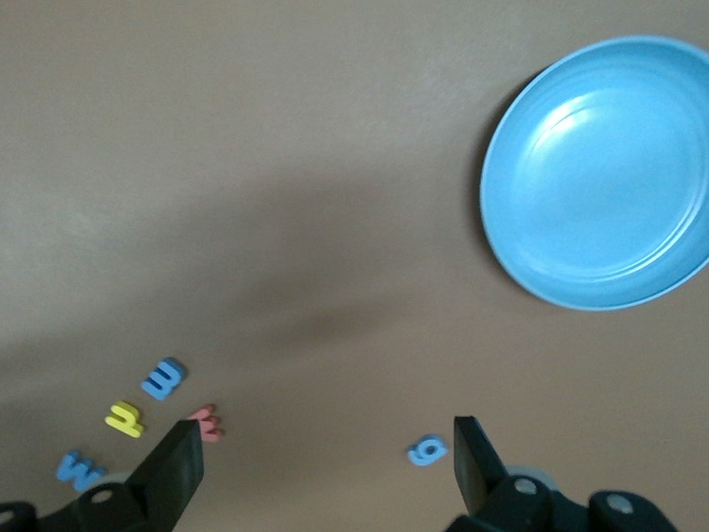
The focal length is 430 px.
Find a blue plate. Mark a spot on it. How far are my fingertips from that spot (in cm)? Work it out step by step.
Where the fingertips would meet: pixel (328, 423), depth ≈ 16.4 cm
Blue plate: pixel (596, 165), depth ≈ 32.7 cm
Forward = object depth - fingertip depth = 32.7 - 16.4 = 16.3 cm
Right of the fingertips ≈ 19.5 cm
Down from the fingertips ≈ -13.8 cm
Distance = sqrt(forward^2 + right^2 + down^2) = sqrt(16.3^2 + 19.5^2 + (-13.8)^2) = 28.9 cm
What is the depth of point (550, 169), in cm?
32.8
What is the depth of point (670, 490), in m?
0.413
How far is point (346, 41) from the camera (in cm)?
31.3
